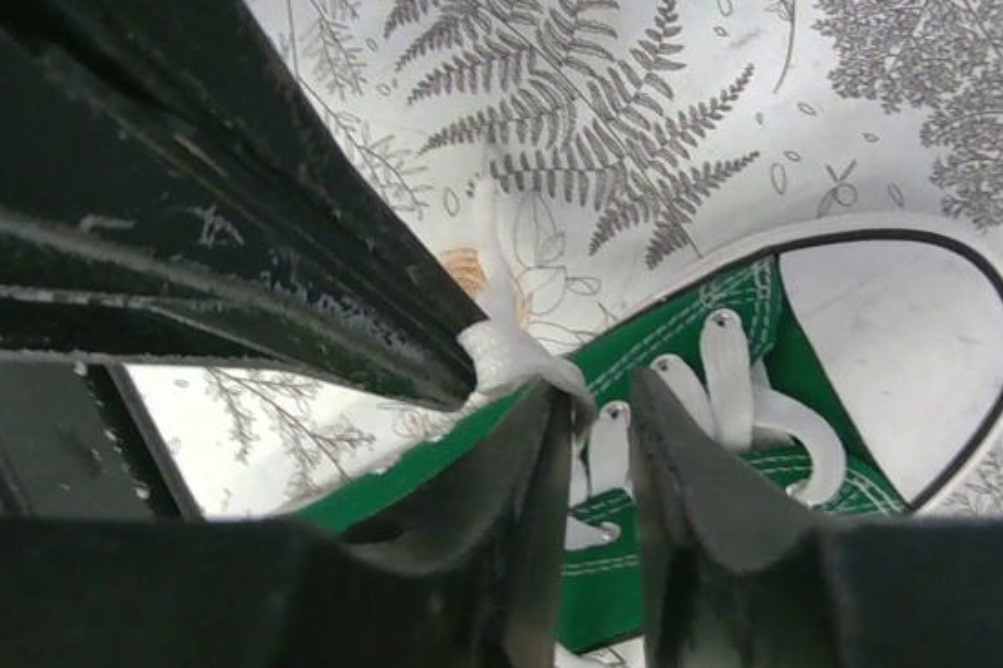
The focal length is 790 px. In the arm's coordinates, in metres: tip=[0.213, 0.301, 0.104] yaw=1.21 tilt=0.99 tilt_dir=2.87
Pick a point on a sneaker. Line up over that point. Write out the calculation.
Sneaker: pixel (830, 342)
Spot straight below the gripper: (648, 380)
Offset right in the image ≈ 0.050 m
Offset up in the image ≈ 0.009 m
Image right, in the arm's axes = (cos(yaw), sin(yaw)) = (cos(1.21), sin(1.21)) = (0.353, 0.936)
Image up, in the arm's axes = (-sin(yaw), cos(yaw)) = (-0.936, 0.353)
Move = offset right × image right + offset up × image up = 0.050 × (0.353, 0.936) + 0.009 × (-0.936, 0.353) = (0.009, 0.050) m
Target = tip + move = (0.213, 0.301) + (0.009, 0.050) = (0.222, 0.351) m
Distance to move = √(0.009² + 0.050²) = 0.051 m
Already lined up (within 0.02 m)? 0.051 ≥ 0.02, so no
